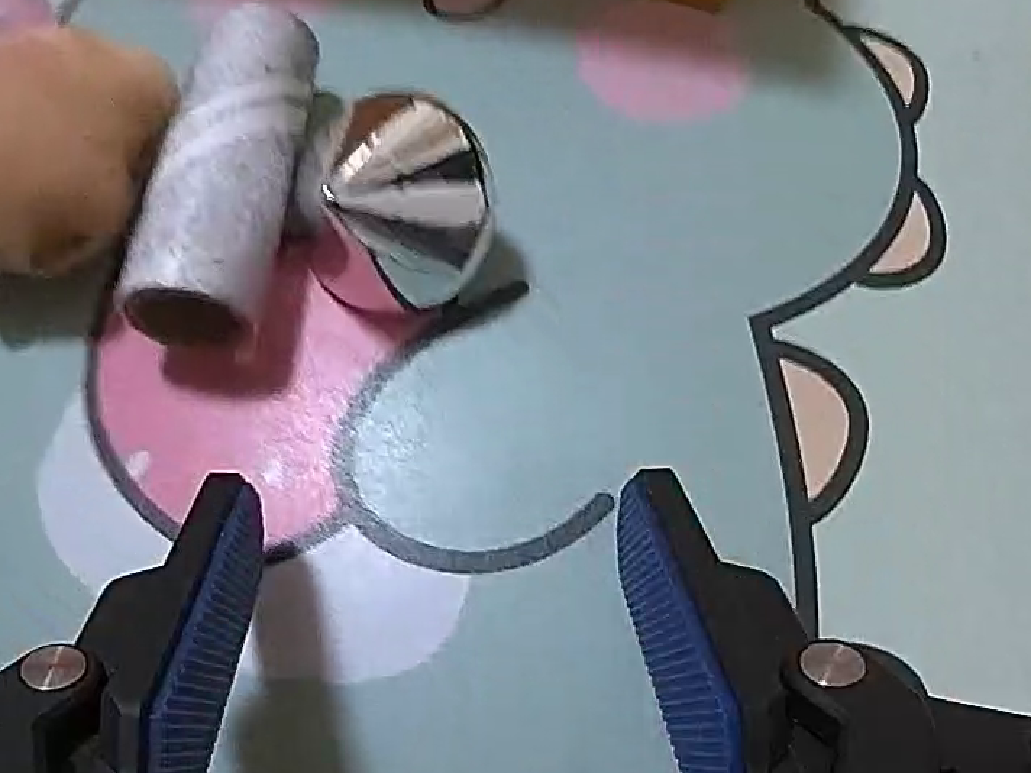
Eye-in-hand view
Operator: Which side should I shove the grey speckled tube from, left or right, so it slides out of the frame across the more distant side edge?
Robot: left
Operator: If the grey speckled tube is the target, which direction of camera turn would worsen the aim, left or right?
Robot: right
